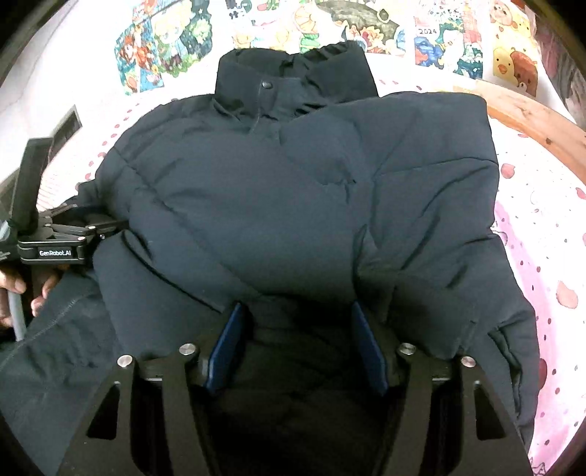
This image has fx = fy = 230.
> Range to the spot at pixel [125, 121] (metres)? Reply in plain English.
Relative to the camera, the spot at pixel [125, 121] sits at a depth of 0.308 metres.
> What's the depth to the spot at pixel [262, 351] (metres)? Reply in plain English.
In this image, the depth of the spot at pixel [262, 351] is roughly 0.100 metres.
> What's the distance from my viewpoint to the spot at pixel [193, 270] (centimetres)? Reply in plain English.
The spot at pixel [193, 270] is at a depth of 12.3 centimetres.
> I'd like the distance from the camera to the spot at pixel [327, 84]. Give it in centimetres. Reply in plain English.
The spot at pixel [327, 84] sits 23.6 centimetres from the camera.
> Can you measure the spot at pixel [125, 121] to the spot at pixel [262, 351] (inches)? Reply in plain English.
In the real scene, the spot at pixel [125, 121] and the spot at pixel [262, 351] are separated by 19.3 inches, point to point.
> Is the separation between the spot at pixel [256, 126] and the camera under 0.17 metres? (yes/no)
no
